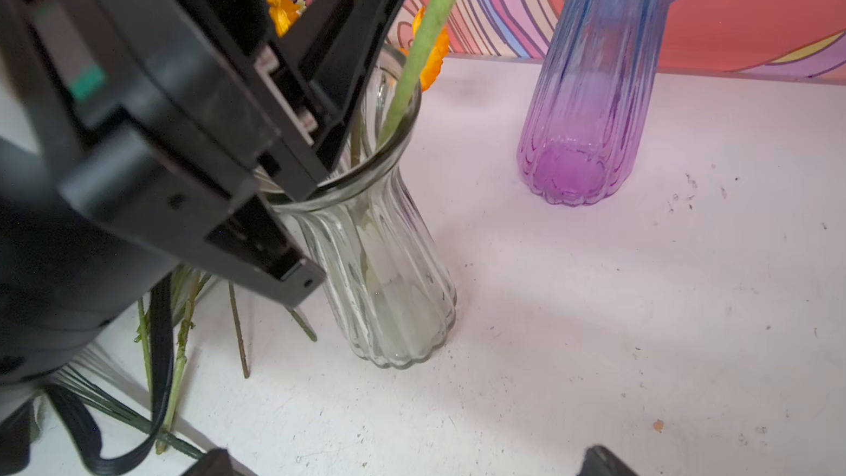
Answer false or true: the purple vase near (584, 123) is to the left of the stem near (240, 334). false
Someone meant to say 'the left one' of the stem near (240, 334) and the purple vase near (584, 123), as the camera sees them, but said 'the right one' by mistake. Which did they intend, the purple vase near (584, 123) or the stem near (240, 334)? the stem
